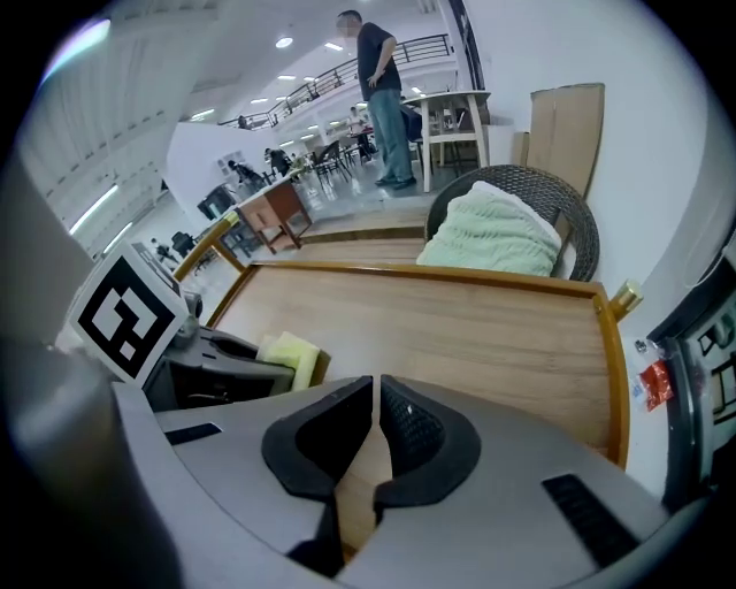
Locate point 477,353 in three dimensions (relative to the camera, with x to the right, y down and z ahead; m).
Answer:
(0.089, 0.055, 0.136)

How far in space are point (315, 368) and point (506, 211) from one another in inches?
23.49

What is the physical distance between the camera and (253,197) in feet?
4.74

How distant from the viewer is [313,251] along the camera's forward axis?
159.5 cm

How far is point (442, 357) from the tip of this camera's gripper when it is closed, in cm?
7.7

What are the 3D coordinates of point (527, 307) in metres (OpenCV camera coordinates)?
(0.150, 0.016, 0.140)

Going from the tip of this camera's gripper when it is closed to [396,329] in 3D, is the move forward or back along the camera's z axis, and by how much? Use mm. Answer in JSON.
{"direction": "forward", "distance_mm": 70}

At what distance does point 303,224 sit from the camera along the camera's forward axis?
1.89m

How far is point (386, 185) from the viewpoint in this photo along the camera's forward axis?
177.7 centimetres

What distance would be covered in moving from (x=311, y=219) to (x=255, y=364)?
7.062 ft

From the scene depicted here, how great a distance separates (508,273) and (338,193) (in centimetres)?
254.5

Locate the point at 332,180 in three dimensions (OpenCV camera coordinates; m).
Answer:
(-0.820, -2.112, 2.898)

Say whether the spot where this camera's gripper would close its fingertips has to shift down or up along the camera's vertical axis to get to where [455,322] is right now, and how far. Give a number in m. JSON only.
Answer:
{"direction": "up", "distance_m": 0.023}

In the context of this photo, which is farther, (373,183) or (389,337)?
(373,183)

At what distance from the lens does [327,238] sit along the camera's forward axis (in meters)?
1.59

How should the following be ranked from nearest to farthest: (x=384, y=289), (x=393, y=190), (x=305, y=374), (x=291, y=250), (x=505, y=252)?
(x=305, y=374) < (x=384, y=289) < (x=505, y=252) < (x=393, y=190) < (x=291, y=250)

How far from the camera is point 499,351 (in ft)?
0.42

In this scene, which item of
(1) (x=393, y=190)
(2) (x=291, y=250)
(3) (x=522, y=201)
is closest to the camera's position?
(3) (x=522, y=201)

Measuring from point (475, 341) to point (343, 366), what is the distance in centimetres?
13.2

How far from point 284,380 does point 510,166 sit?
82.6cm

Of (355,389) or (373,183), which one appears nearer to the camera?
(355,389)

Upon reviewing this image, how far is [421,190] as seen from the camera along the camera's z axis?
1.43 metres

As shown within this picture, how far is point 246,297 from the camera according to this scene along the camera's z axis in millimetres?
318

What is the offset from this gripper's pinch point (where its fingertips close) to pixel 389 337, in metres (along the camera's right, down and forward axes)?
(0.020, -0.006, 0.067)

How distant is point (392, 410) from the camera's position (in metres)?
0.08

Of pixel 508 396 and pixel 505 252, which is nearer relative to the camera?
pixel 508 396

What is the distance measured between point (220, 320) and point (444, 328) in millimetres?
438
